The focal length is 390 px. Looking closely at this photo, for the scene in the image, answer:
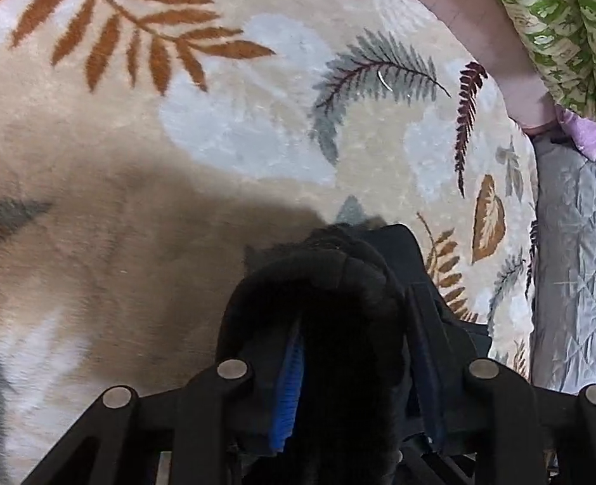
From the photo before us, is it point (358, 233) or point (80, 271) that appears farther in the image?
point (358, 233)

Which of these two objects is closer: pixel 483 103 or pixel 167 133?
pixel 167 133

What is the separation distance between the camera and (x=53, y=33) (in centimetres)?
11.3

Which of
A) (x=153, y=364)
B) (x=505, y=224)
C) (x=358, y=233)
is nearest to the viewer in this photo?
(x=153, y=364)

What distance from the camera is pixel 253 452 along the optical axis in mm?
76

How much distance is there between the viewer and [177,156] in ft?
0.532

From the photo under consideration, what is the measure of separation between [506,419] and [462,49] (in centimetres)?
48.9

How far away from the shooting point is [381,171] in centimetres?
28.8

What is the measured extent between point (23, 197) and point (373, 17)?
0.296 meters

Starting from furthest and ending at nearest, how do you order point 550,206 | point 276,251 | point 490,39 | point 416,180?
point 550,206, point 490,39, point 416,180, point 276,251

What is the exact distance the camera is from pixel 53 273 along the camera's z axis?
0.395ft

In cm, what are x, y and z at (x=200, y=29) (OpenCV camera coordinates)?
(-5.1, -10.1, 16.6)

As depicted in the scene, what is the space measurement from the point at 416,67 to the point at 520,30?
0.139 meters

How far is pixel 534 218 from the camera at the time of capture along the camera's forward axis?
70.0cm

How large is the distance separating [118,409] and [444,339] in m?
0.078

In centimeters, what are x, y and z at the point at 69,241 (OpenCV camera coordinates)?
(-8.4, 0.2, 12.6)

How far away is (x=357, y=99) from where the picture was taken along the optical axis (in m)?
0.266

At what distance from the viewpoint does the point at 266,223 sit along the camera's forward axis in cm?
20.3

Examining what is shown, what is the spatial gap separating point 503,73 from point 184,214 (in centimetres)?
54.2

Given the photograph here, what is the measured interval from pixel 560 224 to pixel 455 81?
0.460 metres

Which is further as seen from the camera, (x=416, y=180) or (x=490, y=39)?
(x=490, y=39)

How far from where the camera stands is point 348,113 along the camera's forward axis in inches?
10.17

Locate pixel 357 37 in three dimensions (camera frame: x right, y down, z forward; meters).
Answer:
(0.043, -0.158, 0.270)
